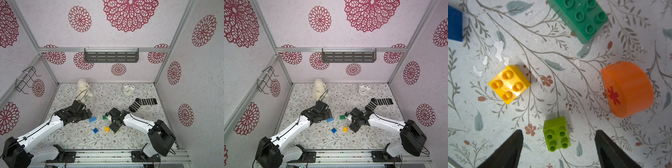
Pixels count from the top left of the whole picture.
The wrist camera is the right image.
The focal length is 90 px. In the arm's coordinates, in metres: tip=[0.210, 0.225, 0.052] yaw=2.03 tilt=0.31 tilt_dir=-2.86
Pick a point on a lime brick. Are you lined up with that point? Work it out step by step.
Lime brick: pixel (556, 133)
Where the gripper would land: (557, 113)
Gap right in the image ≈ -0.003 m
Gap up in the image ≈ -0.017 m
Image right, in the arm's axes = (cos(yaw), sin(yaw)) = (cos(2.03), sin(2.03)) = (-0.443, 0.896)
Image up, in the arm's axes = (-sin(yaw), cos(yaw)) = (-0.896, -0.443)
Move = gap right × image right + gap up × image up = -0.003 × (-0.443, 0.896) + (-0.017) × (-0.896, -0.443) = (0.017, 0.005) m
New position = tip + move = (0.210, 0.225) + (0.017, 0.005) = (0.227, 0.230) m
Distance to move = √(0.017² + 0.005²) = 0.018 m
Lined up (within 0.02 m)? 0.018 < 0.02, so yes
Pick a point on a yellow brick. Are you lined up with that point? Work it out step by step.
Yellow brick: pixel (509, 84)
Where the gripper would land: (557, 113)
Gap right in the image ≈ -0.057 m
Gap up in the image ≈ 0.046 m
Image right, in the arm's axes = (cos(yaw), sin(yaw)) = (cos(2.03), sin(2.03)) = (-0.443, 0.896)
Image up, in the arm's axes = (-sin(yaw), cos(yaw)) = (-0.896, -0.443)
Move = gap right × image right + gap up × image up = -0.057 × (-0.443, 0.896) + 0.046 × (-0.896, -0.443) = (-0.016, -0.071) m
New position = tip + move = (0.210, 0.225) + (-0.016, -0.071) = (0.194, 0.154) m
Distance to move = √((-0.016)² + (-0.071)²) = 0.073 m
Lined up (within 0.02 m)? 0.073 ≥ 0.02, so no
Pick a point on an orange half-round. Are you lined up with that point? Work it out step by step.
Orange half-round: pixel (629, 88)
Where the gripper would land: (557, 113)
Gap right in the image ≈ 0.073 m
Gap up in the image ≈ 0.044 m
Image right, in the arm's axes = (cos(yaw), sin(yaw)) = (cos(2.03), sin(2.03)) = (-0.443, 0.896)
Image up, in the arm's axes = (-sin(yaw), cos(yaw)) = (-0.896, -0.443)
Move = gap right × image right + gap up × image up = 0.073 × (-0.443, 0.896) + 0.044 × (-0.896, -0.443) = (-0.072, 0.046) m
New position = tip + move = (0.210, 0.225) + (-0.072, 0.046) = (0.138, 0.271) m
Distance to move = √((-0.072)² + 0.046²) = 0.085 m
Lined up (within 0.02 m)? 0.085 ≥ 0.02, so no
